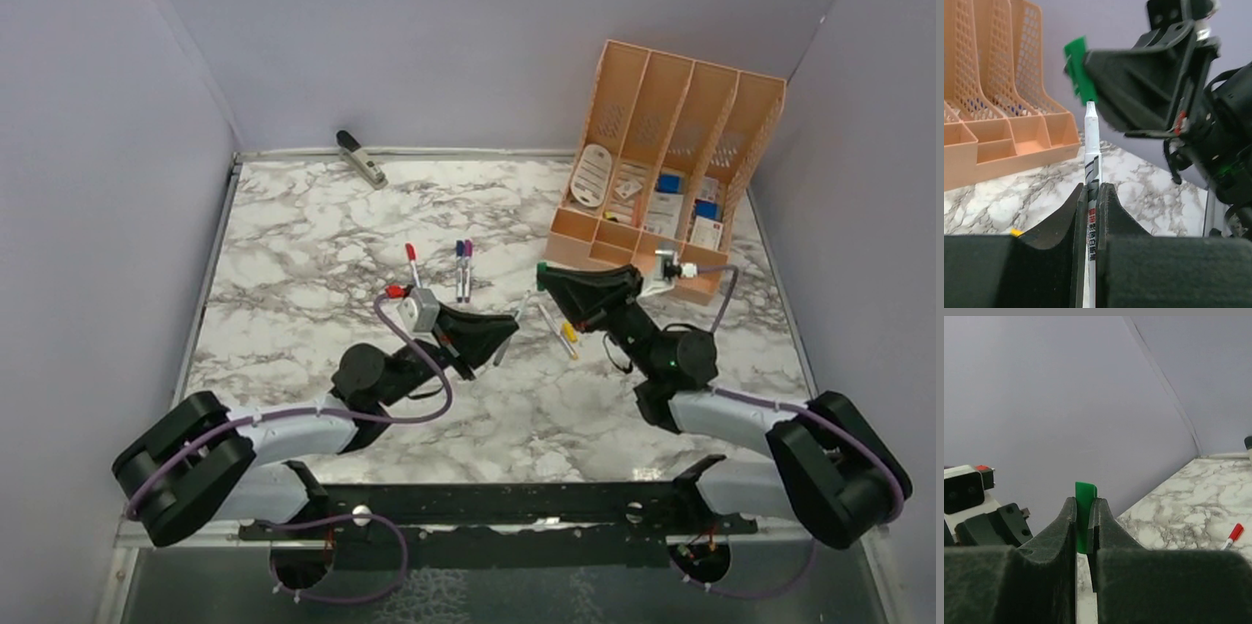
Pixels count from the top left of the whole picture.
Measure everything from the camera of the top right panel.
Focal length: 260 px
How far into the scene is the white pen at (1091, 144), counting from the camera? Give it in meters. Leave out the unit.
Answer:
0.148
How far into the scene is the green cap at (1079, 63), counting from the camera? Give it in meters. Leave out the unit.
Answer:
0.158
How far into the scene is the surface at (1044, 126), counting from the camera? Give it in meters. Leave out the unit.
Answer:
0.555
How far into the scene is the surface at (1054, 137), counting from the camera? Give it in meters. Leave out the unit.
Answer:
0.625
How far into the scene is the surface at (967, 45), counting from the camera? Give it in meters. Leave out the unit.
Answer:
0.554
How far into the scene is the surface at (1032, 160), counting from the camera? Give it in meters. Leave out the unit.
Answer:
0.527
